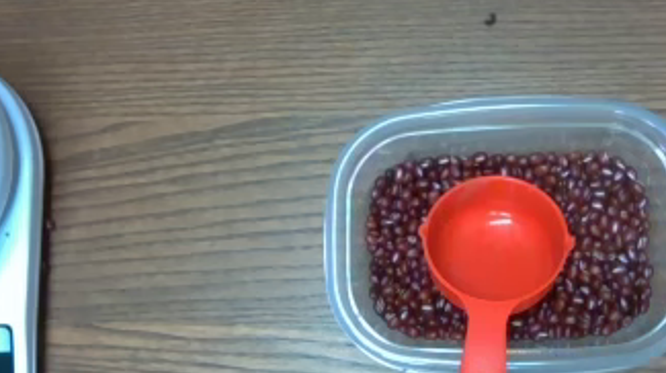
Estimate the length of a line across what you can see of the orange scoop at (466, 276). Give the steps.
Physical size: about 5.3 cm
Edge pixels: (427, 259), (532, 306)
Size in the image = sqrt((532 - 427)^2 + (306 - 259)^2) = 115 px
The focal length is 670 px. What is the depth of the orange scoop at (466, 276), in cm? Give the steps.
Distance = focal length * physical size / size in the image = 670 * 5.3 / 115 = 30.9 cm
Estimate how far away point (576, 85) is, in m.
0.363
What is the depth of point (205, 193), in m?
0.382
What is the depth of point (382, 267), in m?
0.320
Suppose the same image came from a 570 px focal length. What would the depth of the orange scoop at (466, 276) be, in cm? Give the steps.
Distance = focal length * physical size / size in the image = 570 * 5.3 / 115 = 26.3 cm
